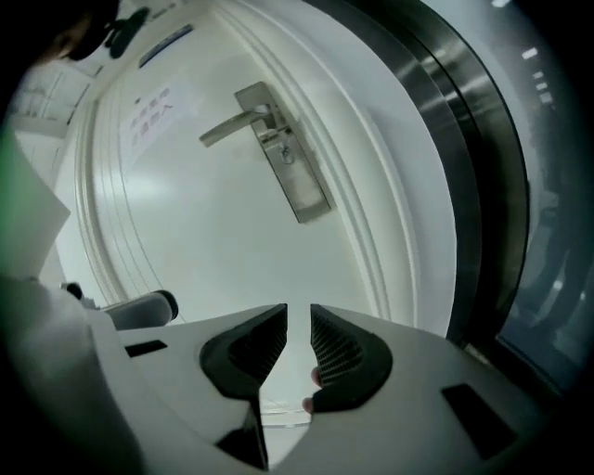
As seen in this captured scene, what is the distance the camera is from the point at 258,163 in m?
0.253

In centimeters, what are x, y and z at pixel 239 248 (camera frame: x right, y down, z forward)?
(-12.3, 2.5, 28.1)

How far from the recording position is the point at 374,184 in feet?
0.733

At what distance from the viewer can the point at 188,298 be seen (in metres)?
0.301

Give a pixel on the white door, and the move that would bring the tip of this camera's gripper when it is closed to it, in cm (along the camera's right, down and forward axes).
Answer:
[186, 223], offset (-24.8, -8.3, 16.1)

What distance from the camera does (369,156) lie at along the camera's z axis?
0.692 feet

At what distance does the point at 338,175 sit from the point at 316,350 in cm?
24.8

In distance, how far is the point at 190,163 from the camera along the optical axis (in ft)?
0.804

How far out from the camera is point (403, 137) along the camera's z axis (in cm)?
21.9

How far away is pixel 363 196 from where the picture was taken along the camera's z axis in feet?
0.768

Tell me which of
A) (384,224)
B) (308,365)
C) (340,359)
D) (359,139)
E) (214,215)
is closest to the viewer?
(340,359)

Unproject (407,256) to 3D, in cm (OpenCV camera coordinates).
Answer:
(22.7, 4.2, 24.6)

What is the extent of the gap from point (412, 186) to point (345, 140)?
0.561 ft

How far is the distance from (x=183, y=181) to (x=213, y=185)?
3.24 inches

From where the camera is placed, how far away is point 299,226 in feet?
0.910

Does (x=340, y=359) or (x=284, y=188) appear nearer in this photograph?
(x=340, y=359)

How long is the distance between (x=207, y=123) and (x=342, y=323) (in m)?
0.412
